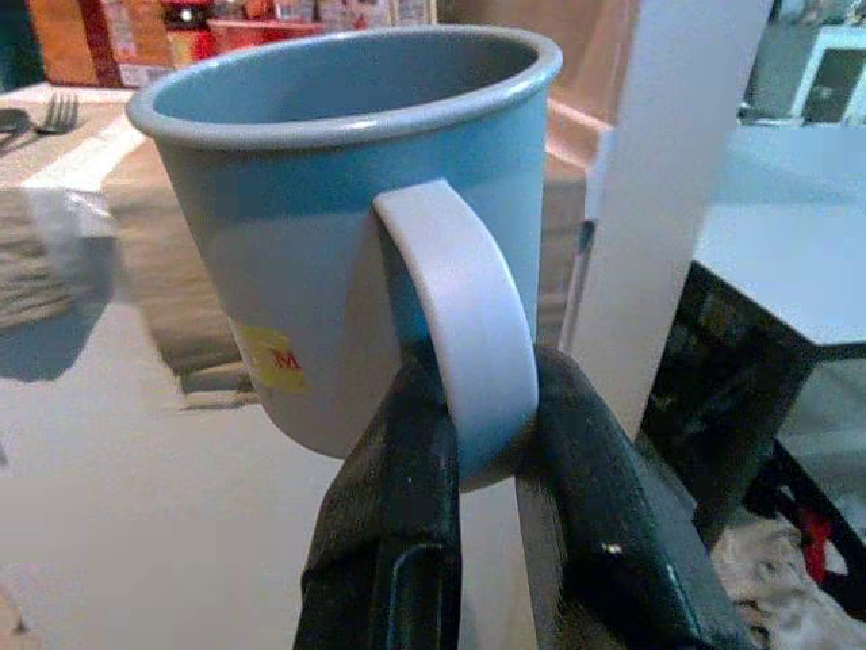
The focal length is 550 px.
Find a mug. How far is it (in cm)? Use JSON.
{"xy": [356, 172], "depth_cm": 8.4}
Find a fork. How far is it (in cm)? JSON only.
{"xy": [61, 115], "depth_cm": 46.8}
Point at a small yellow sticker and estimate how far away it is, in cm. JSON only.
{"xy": [265, 348], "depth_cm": 11.7}
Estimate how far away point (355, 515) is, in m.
0.064
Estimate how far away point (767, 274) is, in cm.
46.5
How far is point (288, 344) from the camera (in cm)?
11.2
